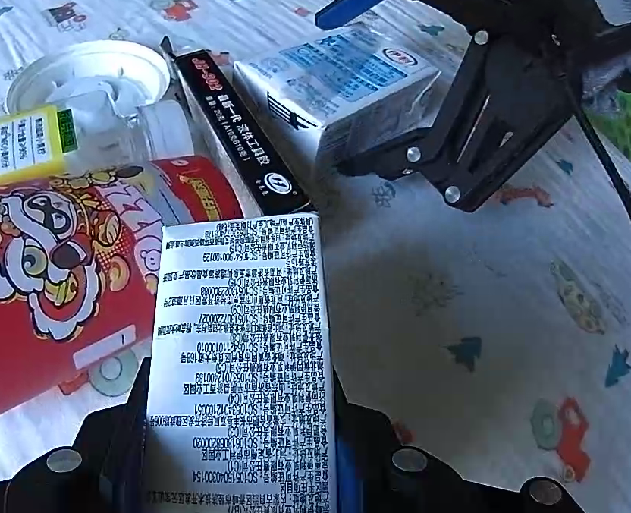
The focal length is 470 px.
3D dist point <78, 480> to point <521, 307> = 21.6 centimetres
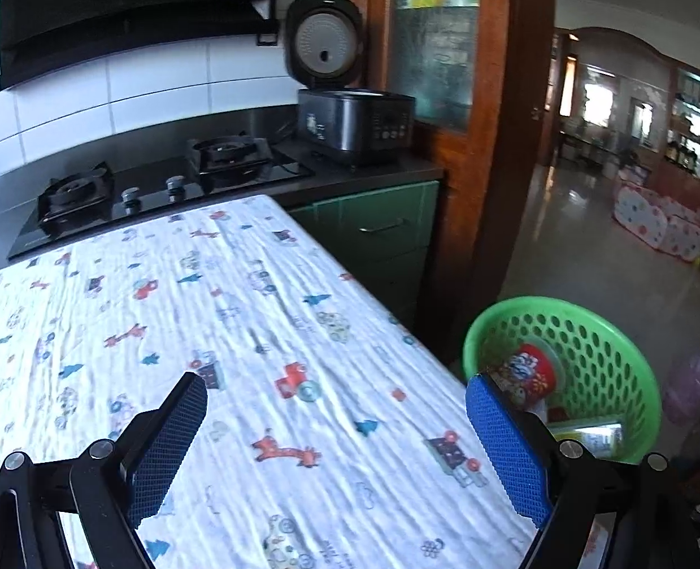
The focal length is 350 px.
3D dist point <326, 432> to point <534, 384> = 27.6 centimetres
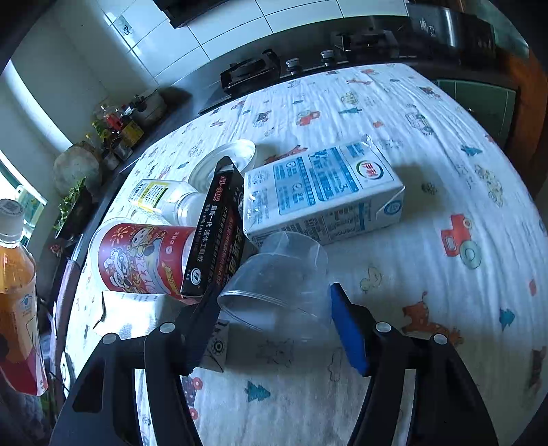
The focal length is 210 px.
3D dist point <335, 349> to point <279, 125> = 28.0 centimetres
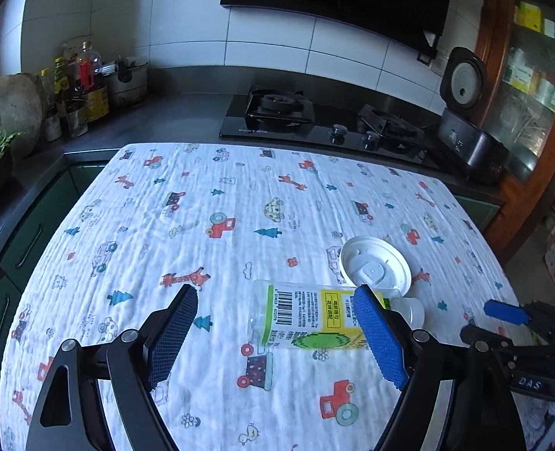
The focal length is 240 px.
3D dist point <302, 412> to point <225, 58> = 102.9 centimetres
